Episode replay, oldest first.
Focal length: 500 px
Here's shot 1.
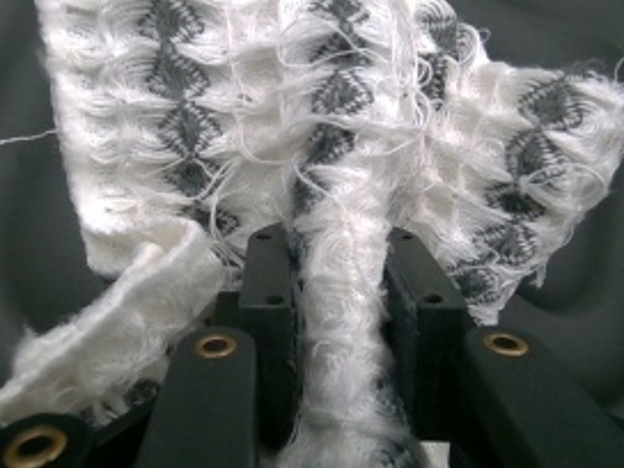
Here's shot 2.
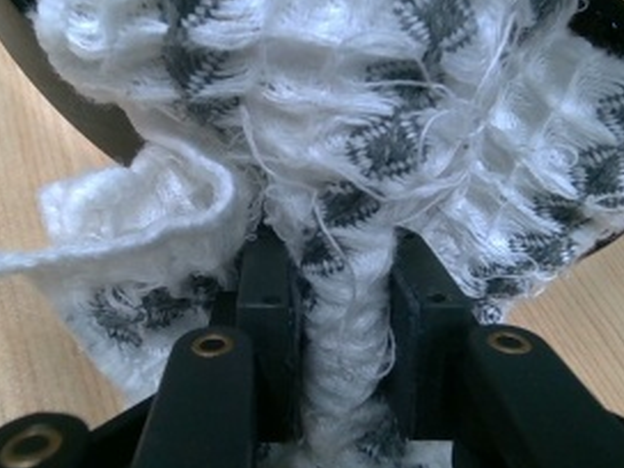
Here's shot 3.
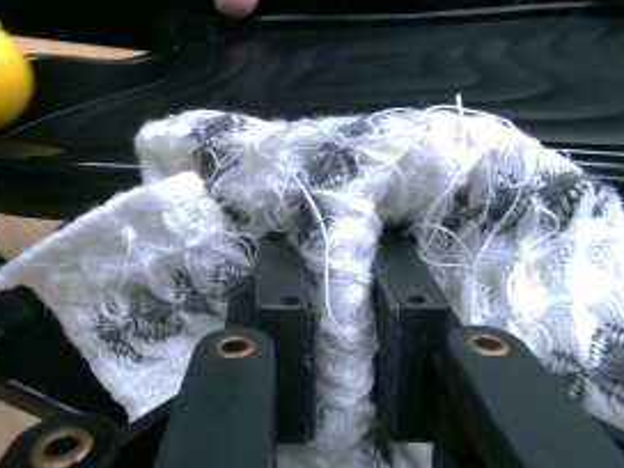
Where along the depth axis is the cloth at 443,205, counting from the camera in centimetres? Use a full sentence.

In this image, the depth of the cloth at 443,205 is roughly 9.6 cm.

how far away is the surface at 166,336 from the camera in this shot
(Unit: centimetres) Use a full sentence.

Judging by eye, the surface at 166,336 is 9.5 cm from the camera.

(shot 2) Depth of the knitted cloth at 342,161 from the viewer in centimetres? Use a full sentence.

The knitted cloth at 342,161 sits 8.0 cm from the camera.

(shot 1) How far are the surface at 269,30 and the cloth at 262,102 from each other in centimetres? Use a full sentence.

The surface at 269,30 and the cloth at 262,102 are 1.4 cm apart.

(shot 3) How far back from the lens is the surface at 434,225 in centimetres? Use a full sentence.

Judging by eye, the surface at 434,225 is 9.8 cm from the camera.

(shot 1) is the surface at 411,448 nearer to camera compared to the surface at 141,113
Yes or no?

yes

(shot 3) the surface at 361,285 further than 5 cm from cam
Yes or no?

yes

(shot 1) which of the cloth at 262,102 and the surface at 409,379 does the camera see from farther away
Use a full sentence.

Of the cloth at 262,102 and the surface at 409,379, the camera is farther from the cloth at 262,102.

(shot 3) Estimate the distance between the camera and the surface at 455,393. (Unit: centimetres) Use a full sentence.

The camera sees the surface at 455,393 at a depth of 6.7 cm.

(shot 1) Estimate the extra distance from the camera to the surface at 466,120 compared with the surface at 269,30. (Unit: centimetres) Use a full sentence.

The additional distance from the camera to the surface at 466,120, beyond the surface at 269,30, is 3.6 cm.

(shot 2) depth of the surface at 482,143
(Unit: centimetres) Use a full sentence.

The surface at 482,143 has a depth from the camera of 9.5 cm.

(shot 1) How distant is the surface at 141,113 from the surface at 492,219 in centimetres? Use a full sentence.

The distance of the surface at 492,219 from the surface at 141,113 is about 9.3 cm.

